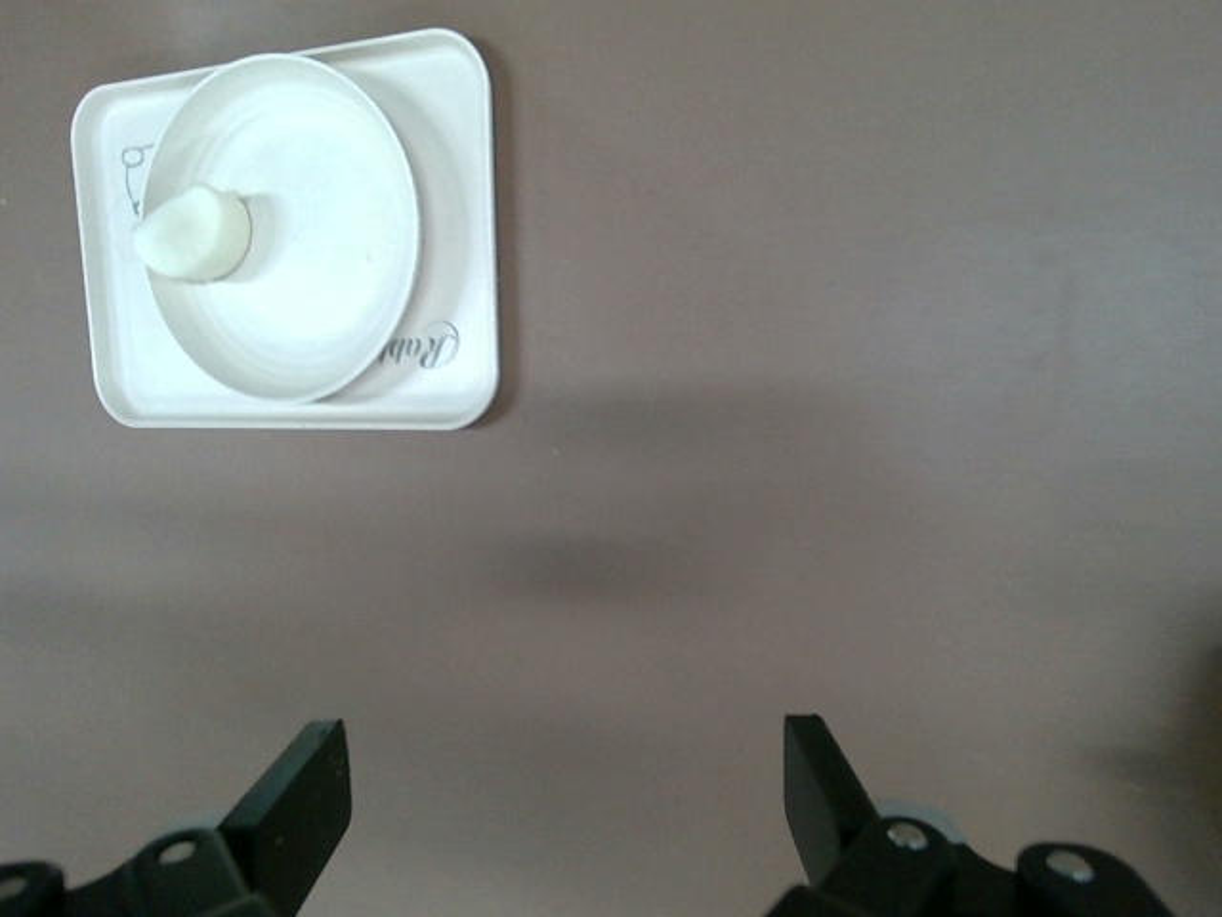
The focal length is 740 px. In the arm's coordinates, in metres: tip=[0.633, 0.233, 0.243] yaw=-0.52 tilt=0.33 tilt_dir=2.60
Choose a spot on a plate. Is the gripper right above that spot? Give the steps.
Plate: at (277, 128)
Spot straight below the gripper: (738, 523)
Offset right in the image: about -0.275 m
Offset up in the image: about 0.230 m
Image right, in the arm's axes = (cos(yaw), sin(yaw)) = (cos(-0.52), sin(-0.52)) = (0.868, -0.497)
Image up, in the arm's axes = (-sin(yaw), cos(yaw)) = (0.497, 0.868)
Move = offset right * image right + offset up * image up = -0.275 * (0.868, -0.497) + 0.230 * (0.497, 0.868) = (-0.124, 0.336) m
Goal = tip + move = (0.633, 0.233) + (-0.124, 0.336) = (0.509, 0.569) m
Length of the move = sqrt((-0.124)^2 + 0.336^2) = 0.358 m
Lined up (within 0.02 m)? 0.358 >= 0.02, so no
